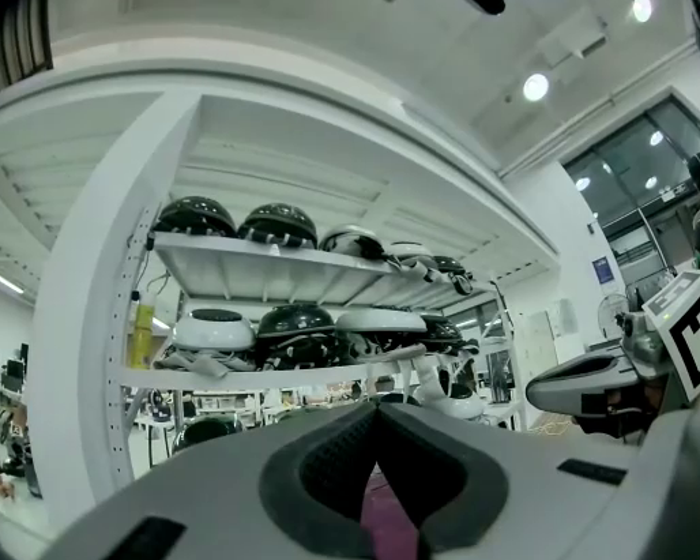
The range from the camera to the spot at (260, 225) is 26.7 inches.
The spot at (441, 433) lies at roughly 2.4 inches from the camera.
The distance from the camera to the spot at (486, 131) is 128.4 inches.
